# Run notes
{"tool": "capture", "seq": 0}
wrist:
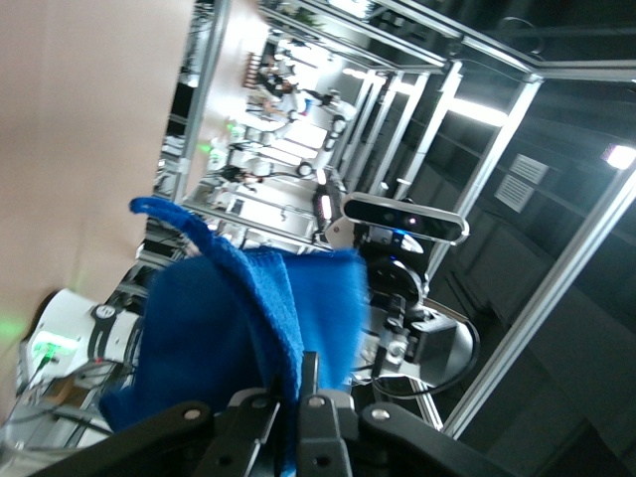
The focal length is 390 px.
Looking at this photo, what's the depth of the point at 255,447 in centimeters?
The point at 255,447 appears at a camera distance of 9 centimeters.

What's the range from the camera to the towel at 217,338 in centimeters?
The towel at 217,338 lies at roughly 19 centimeters from the camera.

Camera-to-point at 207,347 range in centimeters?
The photo places the point at 207,347 at a depth of 19 centimeters.

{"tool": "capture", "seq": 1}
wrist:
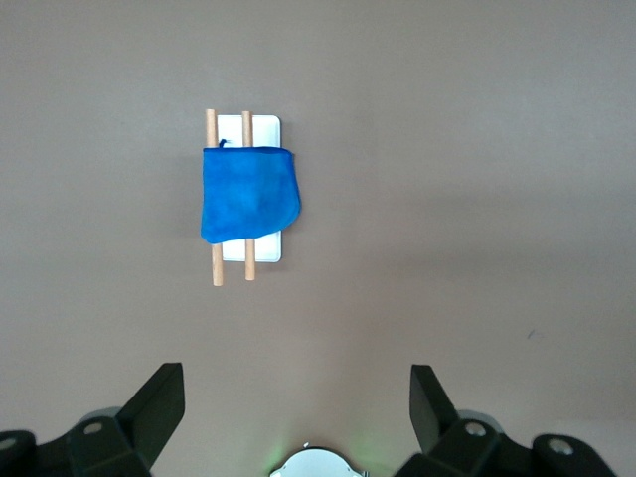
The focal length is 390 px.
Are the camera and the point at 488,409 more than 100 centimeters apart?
nope

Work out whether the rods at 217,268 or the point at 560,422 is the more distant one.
Of the rods at 217,268 and the point at 560,422, the more distant from the viewpoint is the point at 560,422.

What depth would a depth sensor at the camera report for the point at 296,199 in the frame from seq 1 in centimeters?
Seen from the camera, the point at 296,199 in the frame from seq 1 lies at a depth of 63 centimeters.

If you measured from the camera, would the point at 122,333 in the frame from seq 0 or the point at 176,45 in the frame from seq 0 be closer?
Of the point at 122,333 in the frame from seq 0 and the point at 176,45 in the frame from seq 0, the one in front from the camera's view is the point at 122,333 in the frame from seq 0.

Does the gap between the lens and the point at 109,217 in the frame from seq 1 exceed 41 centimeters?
yep

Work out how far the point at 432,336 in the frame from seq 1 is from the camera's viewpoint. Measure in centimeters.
The point at 432,336 in the frame from seq 1 lies at roughly 69 centimeters from the camera.

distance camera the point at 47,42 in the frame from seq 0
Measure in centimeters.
The distance from the camera to the point at 47,42 in the frame from seq 0 is 56 centimeters.

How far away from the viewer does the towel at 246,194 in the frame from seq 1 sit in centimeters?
The photo places the towel at 246,194 in the frame from seq 1 at a depth of 54 centimeters.

